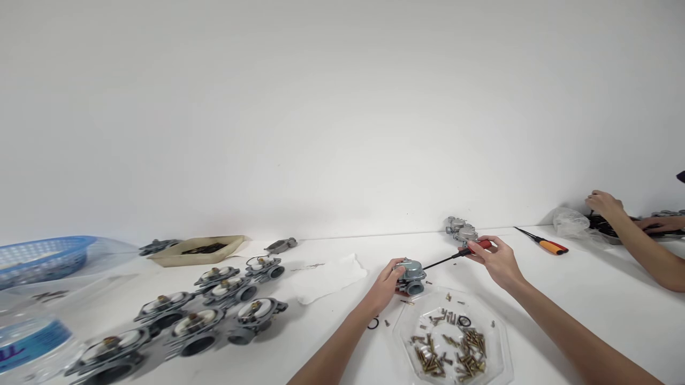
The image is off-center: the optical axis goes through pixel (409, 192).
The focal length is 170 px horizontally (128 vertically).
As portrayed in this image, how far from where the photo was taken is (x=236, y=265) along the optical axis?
1.731 ft

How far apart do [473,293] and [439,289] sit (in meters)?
0.080

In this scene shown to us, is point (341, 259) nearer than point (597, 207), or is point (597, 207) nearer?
point (341, 259)

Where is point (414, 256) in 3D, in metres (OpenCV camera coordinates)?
(0.017, 0.266, 0.535)

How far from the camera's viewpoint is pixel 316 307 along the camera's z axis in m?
0.366

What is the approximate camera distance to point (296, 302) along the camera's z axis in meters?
0.377

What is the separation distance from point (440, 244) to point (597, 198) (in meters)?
0.600

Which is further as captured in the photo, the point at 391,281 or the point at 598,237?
the point at 598,237

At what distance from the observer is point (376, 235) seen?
0.689m

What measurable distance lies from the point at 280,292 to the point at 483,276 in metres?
0.505

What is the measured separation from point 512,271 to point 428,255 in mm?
262

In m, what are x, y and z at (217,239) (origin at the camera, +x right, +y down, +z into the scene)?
(-0.726, 0.235, 0.645)

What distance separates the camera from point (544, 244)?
60.1 centimetres

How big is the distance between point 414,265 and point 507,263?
196mm

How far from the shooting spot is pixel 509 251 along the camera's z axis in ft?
1.198

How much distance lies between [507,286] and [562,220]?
56.6cm

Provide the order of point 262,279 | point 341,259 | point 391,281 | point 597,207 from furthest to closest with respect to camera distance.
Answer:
point 597,207, point 341,259, point 262,279, point 391,281

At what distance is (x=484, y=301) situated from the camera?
37.6cm

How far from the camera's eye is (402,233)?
2.332ft

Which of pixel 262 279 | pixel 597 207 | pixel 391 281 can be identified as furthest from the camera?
pixel 597 207

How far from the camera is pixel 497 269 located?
1.101ft

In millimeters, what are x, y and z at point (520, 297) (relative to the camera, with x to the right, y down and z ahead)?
(204, 252, 309)
